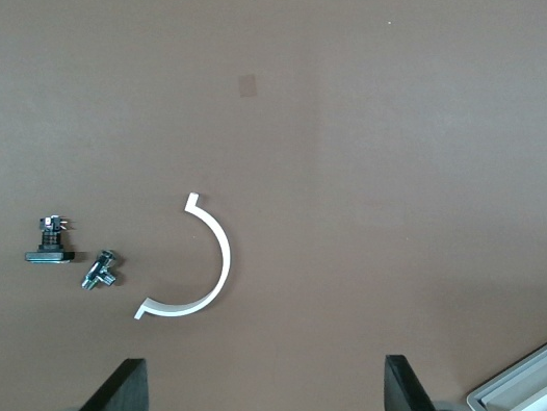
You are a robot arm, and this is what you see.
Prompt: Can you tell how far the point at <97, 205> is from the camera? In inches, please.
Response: The camera is 22.5 inches from the point at <97, 205>.

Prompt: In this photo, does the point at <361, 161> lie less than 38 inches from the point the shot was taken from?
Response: Yes

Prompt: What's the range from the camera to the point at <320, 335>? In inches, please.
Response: The camera is 23.1 inches from the point at <320, 335>.

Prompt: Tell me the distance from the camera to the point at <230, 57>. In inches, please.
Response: About 21.7 inches.

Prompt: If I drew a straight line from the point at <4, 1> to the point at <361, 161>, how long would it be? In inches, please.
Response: My estimate is 20.4 inches.

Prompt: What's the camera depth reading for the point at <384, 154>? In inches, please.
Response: 22.2 inches or so.

